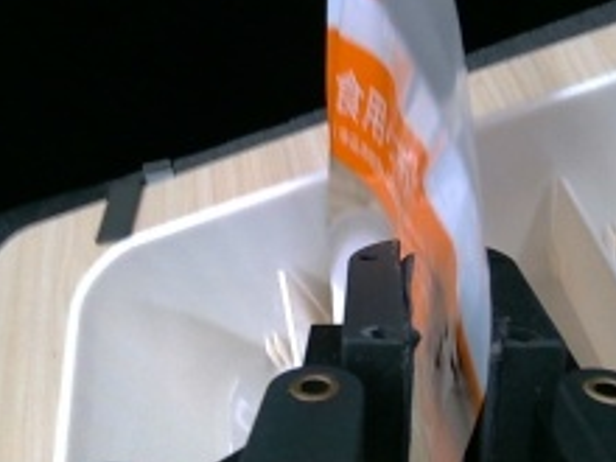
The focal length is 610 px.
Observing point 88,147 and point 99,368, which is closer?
point 99,368

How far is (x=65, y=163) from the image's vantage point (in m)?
1.128

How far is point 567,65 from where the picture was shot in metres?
0.330

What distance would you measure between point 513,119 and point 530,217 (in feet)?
0.164

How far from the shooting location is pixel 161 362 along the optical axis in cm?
23.2

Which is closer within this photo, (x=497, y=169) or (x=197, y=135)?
(x=497, y=169)

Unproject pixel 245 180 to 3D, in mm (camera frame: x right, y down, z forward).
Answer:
(-36, -29, 359)

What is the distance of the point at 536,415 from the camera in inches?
2.86

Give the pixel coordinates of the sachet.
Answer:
(399, 79)

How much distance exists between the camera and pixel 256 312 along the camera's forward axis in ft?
0.821

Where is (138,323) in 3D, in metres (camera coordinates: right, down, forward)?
(-0.060, 0.033, 0.225)

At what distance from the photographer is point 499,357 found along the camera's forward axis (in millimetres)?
73

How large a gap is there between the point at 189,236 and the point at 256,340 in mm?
69

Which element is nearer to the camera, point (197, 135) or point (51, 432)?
point (51, 432)

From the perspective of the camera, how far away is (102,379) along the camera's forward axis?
20.0cm

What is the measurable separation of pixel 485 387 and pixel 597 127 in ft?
0.520

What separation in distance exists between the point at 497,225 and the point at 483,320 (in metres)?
0.163

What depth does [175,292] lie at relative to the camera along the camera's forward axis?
0.759ft
